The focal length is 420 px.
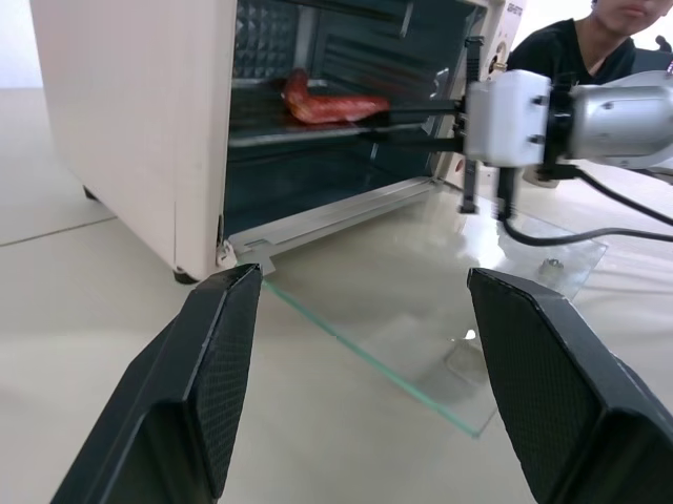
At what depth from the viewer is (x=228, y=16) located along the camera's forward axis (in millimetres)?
163

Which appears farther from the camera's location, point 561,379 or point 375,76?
point 375,76

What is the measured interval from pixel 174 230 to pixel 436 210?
261 mm

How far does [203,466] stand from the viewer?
0.210 feet

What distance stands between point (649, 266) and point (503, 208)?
19.4 centimetres

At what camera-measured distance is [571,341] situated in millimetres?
65

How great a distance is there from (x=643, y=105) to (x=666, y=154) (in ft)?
0.11

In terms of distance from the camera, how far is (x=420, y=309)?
26.3 centimetres

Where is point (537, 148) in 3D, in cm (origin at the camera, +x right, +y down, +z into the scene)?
(11.7, -6.1, 23.9)

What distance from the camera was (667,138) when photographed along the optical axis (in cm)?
22.8

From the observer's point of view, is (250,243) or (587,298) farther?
(587,298)

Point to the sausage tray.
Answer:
(317, 128)

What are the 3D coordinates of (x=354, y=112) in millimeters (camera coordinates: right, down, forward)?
(14, -109, 322)

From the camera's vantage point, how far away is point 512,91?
0.749ft

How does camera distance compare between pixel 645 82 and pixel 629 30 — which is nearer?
pixel 645 82

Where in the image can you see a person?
[589, 43]

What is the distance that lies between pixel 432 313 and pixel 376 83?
26.8 centimetres

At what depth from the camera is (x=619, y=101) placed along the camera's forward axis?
231mm

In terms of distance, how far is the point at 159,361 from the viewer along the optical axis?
6.3cm
